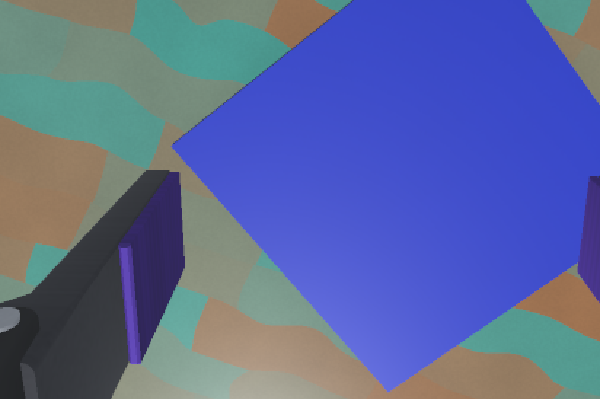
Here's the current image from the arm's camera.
The distance separating the tile from the fingertips is 5.0 cm.
For the fingers to line up with the spot at [293, 200], the hand should shift 2.2 cm to the left.
The left/right gap between the gripper fingers and the spot at [80, 53] measures 8.1 cm to the left.
